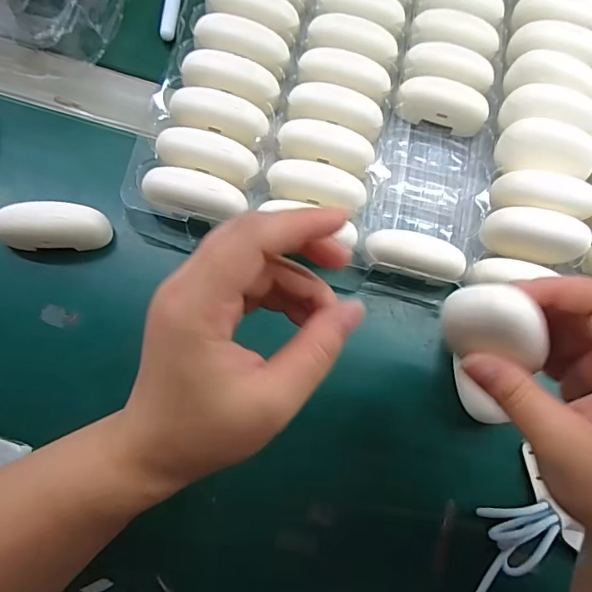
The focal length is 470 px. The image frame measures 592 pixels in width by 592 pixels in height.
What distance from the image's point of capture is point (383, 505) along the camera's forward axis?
298 millimetres

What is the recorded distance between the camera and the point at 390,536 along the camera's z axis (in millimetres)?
293

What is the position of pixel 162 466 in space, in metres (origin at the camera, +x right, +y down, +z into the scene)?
(-0.055, 0.071, 0.189)

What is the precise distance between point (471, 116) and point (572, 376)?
0.20 m

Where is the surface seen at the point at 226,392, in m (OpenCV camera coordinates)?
(-0.026, 0.038, 0.177)

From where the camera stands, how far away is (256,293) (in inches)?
8.61

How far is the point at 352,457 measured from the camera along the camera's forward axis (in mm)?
306

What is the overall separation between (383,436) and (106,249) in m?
0.23

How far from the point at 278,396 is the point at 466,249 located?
0.22 meters

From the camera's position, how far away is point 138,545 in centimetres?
27.4

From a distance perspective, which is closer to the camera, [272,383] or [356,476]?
[272,383]

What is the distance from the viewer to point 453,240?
0.34m

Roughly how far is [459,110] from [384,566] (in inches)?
12.50

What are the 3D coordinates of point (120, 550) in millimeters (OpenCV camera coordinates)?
(-106, 154, 273)

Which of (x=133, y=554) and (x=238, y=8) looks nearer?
(x=133, y=554)

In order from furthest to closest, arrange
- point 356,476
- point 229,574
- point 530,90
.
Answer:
point 530,90, point 356,476, point 229,574

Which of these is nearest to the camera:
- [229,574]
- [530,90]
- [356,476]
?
[229,574]

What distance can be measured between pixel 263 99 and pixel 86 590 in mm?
328

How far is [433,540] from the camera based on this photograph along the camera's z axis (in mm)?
291

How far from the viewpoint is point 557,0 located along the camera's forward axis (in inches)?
14.73

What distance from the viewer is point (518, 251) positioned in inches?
12.63

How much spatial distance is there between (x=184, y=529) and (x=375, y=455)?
0.13 metres

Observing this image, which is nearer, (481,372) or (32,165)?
(481,372)
